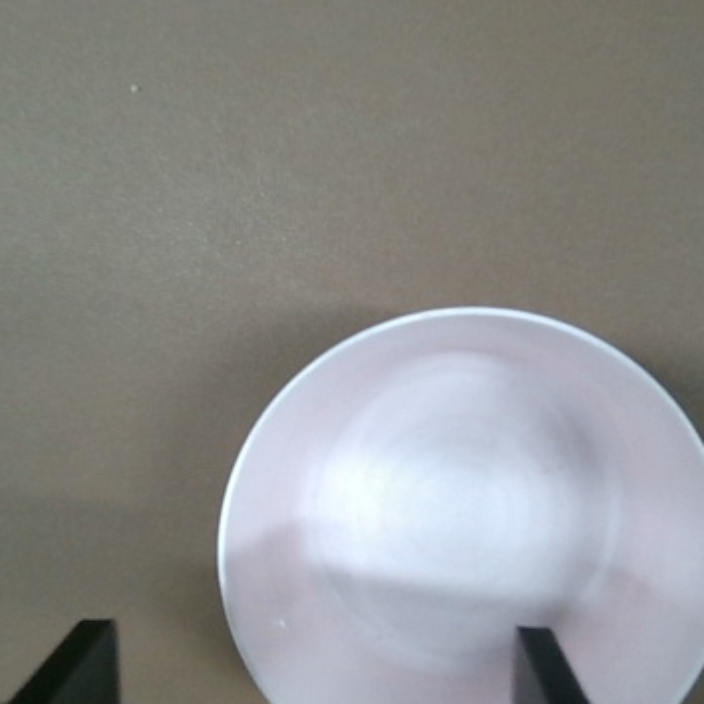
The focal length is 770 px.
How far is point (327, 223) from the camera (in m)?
0.220
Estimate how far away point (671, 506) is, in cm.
19.3
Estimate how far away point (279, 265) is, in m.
0.221
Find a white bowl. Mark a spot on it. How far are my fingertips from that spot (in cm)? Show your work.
Where the fingertips would meet: at (315, 679), depth ≈ 16.4 cm
White bowl: at (470, 474), depth ≈ 21.9 cm
Forward = object depth - fingertip depth = 21.9 - 16.4 = 5.5 cm
Right of the fingertips ≈ 4.0 cm
Down from the fingertips ≈ -3.8 cm
Distance = √(forward² + right² + down²) = √(5.5² + 4.0² + (-3.8)²) = 7.8 cm
